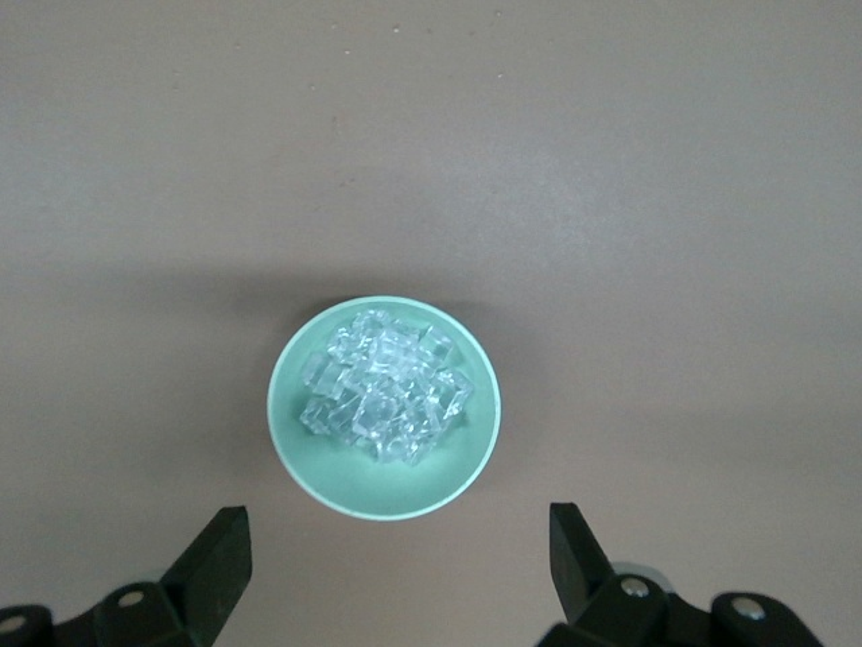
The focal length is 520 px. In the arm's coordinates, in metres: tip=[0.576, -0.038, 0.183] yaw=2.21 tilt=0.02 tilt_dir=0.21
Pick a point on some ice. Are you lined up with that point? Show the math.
Ice: at (387, 396)
Where the gripper would land: (416, 383)
Gap right in the image ≈ -0.019 m
Gap up in the image ≈ -0.008 m
Image right, in the arm's axes = (cos(yaw), sin(yaw)) = (cos(2.21), sin(2.21)) = (-0.597, 0.803)
Image up, in the arm's axes = (-sin(yaw), cos(yaw)) = (-0.803, -0.597)
Move = gap right × image right + gap up × image up = -0.019 × (-0.597, 0.803) + (-0.008) × (-0.803, -0.597) = (0.018, -0.010) m
New position = tip + move = (0.576, -0.038) + (0.018, -0.010) = (0.594, -0.048) m
Length of the move = √(0.018² + (-0.010)²) = 0.021 m
Lined up (within 0.02 m)? 0.021 ≥ 0.02, so no
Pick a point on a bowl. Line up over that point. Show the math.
Bowl: at (340, 475)
Where the gripper would land: (416, 383)
Gap right in the image ≈ -0.048 m
Gap up in the image ≈ -0.054 m
Image right, in the arm's axes = (cos(yaw), sin(yaw)) = (cos(2.21), sin(2.21)) = (-0.597, 0.803)
Image up, in the arm's axes = (-sin(yaw), cos(yaw)) = (-0.803, -0.597)
Move = gap right × image right + gap up × image up = -0.048 × (-0.597, 0.803) + (-0.054) × (-0.803, -0.597) = (0.072, -0.006) m
New position = tip + move = (0.576, -0.038) + (0.072, -0.006) = (0.648, -0.044) m
Length of the move = √(0.072² + (-0.006)²) = 0.072 m
Lined up to begin with (within 0.02 m)? 0.072 ≥ 0.02, so no
